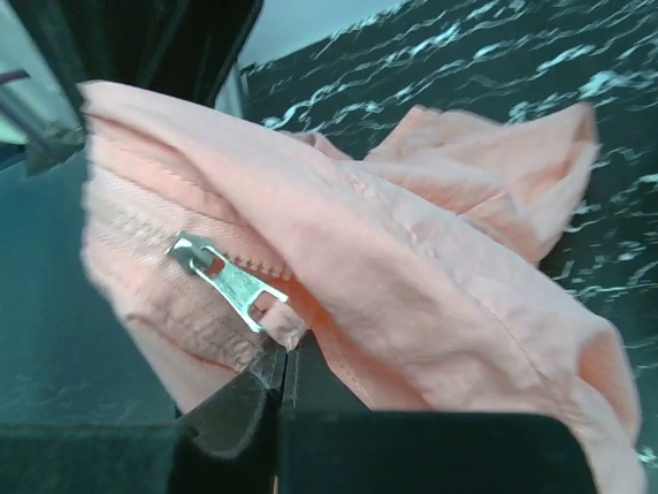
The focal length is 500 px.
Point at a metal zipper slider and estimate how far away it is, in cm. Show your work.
Location: (191, 250)
Edges: (177, 236), (255, 301)
Span in the image = √((255 - 177)² + (301 - 236)²) = 102 px
True span ≈ 2.7 cm
Depth = focal length × true span / span in the image = 500 × 2.7 / 102 = 13.2 cm
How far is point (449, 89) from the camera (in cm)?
54.5
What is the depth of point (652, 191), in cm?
41.4
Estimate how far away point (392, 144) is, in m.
0.521
